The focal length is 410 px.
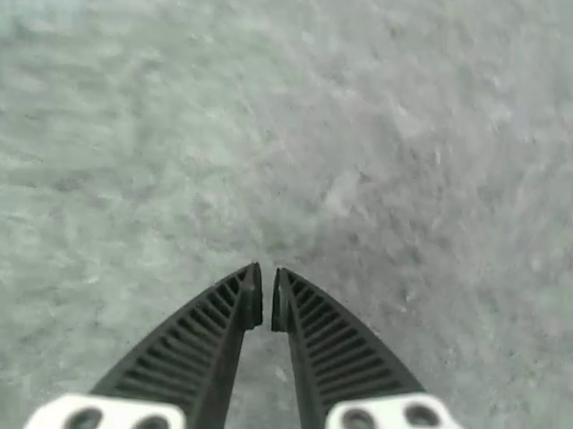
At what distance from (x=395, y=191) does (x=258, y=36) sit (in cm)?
9.9

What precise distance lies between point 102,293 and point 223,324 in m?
0.07

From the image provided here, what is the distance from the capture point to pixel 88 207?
164 mm

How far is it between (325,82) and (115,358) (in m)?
0.15

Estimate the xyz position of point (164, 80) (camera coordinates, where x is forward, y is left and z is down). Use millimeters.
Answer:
(183, 53, -58)

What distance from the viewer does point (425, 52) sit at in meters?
0.21

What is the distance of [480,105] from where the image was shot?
0.20 meters

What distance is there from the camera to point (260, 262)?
16.8 centimetres

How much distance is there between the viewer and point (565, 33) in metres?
0.22

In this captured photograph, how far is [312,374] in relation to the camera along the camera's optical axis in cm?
8.8

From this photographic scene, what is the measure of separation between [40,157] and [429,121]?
17.3cm

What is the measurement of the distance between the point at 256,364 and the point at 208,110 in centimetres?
11.0

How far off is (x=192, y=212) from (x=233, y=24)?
0.310 feet

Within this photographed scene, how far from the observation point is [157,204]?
0.552 ft

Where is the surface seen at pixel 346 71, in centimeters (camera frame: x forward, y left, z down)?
(19.8, -3.1, -6.8)

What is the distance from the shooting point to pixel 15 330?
149 millimetres

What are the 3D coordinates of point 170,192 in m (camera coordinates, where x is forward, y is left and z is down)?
(0.170, 0.047, -0.007)

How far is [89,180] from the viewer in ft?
0.55
